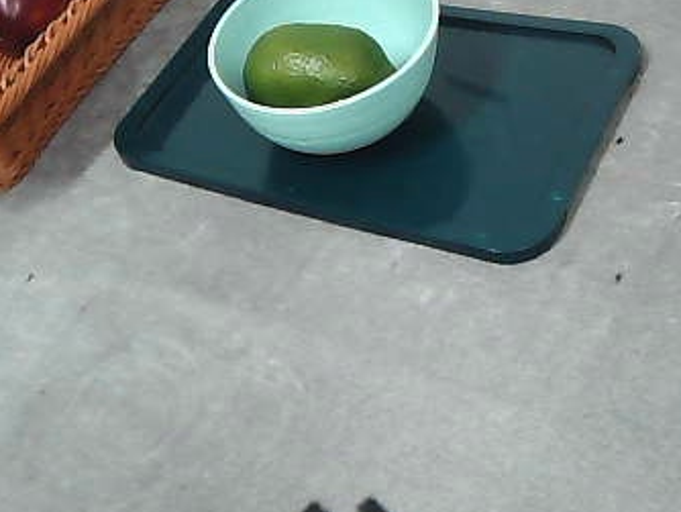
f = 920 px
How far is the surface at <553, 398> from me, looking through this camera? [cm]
38.0
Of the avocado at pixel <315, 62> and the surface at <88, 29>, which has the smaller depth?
avocado at pixel <315, 62>
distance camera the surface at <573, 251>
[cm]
42.5
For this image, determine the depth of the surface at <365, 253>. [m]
0.452
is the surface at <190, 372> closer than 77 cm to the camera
yes
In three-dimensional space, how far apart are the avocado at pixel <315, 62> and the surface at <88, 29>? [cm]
16.4
